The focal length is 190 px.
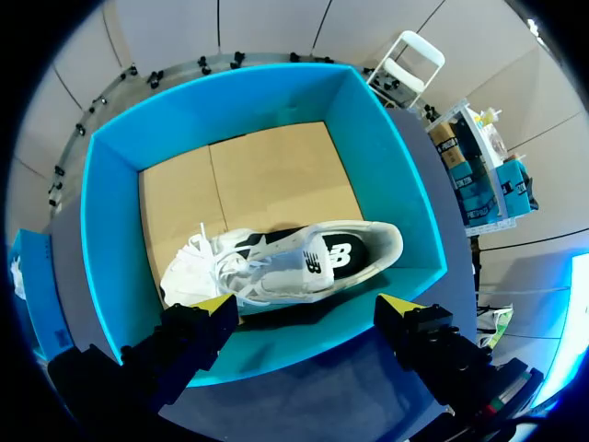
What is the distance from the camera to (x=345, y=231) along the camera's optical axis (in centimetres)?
24.5

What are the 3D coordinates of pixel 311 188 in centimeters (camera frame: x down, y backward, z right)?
(-6.0, -30.3, 0.6)

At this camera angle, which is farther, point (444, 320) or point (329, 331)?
point (329, 331)

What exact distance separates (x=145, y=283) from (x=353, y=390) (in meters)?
0.398

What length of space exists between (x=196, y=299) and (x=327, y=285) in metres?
0.142

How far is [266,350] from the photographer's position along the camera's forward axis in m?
0.148

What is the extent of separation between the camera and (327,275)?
0.173 metres

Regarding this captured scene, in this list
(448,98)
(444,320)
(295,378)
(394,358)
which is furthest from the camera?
(448,98)

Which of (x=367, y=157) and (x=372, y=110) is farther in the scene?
(x=367, y=157)

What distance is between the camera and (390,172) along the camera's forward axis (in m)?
0.225

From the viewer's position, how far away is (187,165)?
0.258 m

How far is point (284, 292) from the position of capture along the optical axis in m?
0.173

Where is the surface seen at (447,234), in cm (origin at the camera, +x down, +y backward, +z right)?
(1.9, -37.3, 33.2)

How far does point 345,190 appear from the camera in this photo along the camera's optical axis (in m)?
0.316

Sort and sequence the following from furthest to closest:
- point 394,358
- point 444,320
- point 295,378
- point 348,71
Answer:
point 394,358
point 295,378
point 348,71
point 444,320

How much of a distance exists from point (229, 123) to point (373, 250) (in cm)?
27.6

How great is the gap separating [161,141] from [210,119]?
0.083 meters

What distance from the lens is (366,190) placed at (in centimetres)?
28.6

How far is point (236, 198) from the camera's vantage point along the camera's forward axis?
10.74 inches

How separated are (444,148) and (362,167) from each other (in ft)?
3.685

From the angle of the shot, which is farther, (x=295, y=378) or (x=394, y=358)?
(x=394, y=358)

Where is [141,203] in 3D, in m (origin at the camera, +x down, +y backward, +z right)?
(-0.038, -0.229, -0.273)

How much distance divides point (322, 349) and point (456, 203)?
49.3cm
